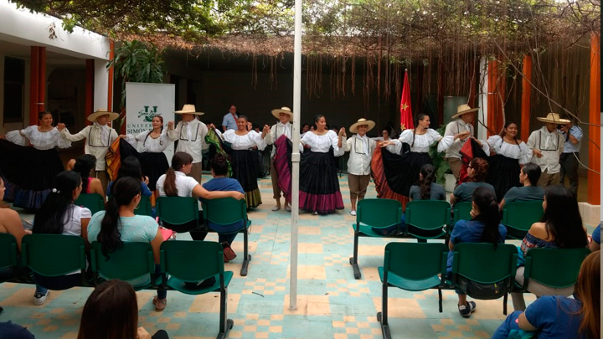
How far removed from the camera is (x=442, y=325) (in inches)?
153

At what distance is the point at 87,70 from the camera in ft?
37.1

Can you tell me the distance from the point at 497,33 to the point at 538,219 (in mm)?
3534

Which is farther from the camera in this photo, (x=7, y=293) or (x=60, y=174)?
(x=7, y=293)

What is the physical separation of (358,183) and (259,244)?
8.21ft

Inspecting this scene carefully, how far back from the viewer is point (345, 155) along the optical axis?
13.0m

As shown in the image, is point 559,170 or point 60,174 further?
point 559,170

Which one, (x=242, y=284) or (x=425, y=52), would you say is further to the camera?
(x=425, y=52)

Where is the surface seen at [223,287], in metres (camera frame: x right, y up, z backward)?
(-0.53, -0.79, -3.48)

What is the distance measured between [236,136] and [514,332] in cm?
616

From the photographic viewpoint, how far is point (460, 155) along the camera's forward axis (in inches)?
301

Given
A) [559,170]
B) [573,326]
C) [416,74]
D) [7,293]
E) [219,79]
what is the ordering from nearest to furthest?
[573,326] → [7,293] → [559,170] → [416,74] → [219,79]

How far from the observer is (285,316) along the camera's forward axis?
3.95 meters

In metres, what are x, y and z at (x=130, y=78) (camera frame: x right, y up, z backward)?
(-3.26, 1.74, -9.87)

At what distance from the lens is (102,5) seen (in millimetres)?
7172

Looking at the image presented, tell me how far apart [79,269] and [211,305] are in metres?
1.10

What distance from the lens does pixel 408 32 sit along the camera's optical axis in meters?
7.80

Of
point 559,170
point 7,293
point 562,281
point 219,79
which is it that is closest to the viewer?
point 562,281

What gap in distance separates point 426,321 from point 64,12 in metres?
6.51

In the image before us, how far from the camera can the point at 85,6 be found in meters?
7.12

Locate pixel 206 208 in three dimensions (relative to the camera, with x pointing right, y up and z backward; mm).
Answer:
(-923, -382, -5027)

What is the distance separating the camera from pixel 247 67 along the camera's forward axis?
683 inches

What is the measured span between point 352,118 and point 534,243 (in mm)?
15854
